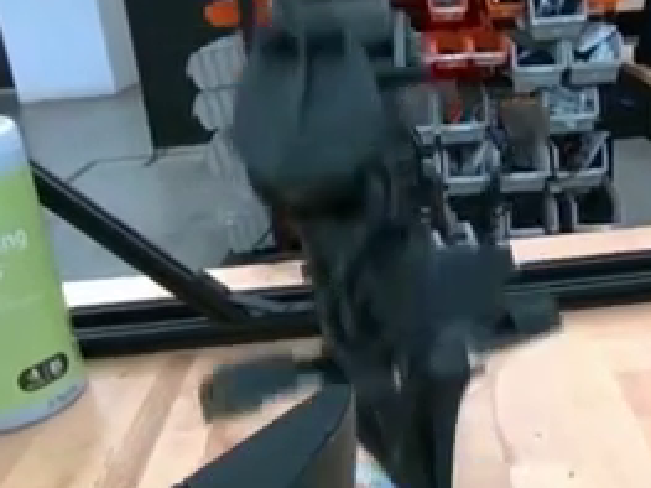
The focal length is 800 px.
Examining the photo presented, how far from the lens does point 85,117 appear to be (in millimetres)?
5399

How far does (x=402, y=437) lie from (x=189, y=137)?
13.973 ft

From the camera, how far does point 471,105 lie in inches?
87.15

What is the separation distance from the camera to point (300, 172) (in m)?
0.32

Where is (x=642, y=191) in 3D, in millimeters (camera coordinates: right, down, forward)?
(1351, -224, 3258)

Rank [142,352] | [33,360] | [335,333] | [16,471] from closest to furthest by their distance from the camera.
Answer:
[335,333] < [16,471] < [33,360] < [142,352]

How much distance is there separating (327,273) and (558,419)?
239 mm

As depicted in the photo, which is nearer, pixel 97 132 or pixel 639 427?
pixel 639 427

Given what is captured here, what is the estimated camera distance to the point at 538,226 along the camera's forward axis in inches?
92.12

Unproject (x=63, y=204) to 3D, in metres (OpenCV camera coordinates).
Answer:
(-0.202, -0.030, 0.658)

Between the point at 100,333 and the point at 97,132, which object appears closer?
the point at 100,333

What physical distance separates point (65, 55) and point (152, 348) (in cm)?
515.3

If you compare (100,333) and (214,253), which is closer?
(100,333)

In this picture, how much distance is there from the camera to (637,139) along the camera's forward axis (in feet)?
12.97

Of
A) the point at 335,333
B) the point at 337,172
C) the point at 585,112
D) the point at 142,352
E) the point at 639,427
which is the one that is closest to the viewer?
the point at 337,172

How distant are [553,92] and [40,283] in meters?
1.82

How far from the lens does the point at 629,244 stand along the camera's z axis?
0.75m

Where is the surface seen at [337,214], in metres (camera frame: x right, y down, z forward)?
(0.006, -0.012, 0.344)

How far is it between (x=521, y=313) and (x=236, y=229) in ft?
8.72

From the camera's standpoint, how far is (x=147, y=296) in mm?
788

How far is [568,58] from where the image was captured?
2.08 m

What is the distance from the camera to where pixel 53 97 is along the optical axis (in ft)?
18.59

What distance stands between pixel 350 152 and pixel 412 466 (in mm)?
154
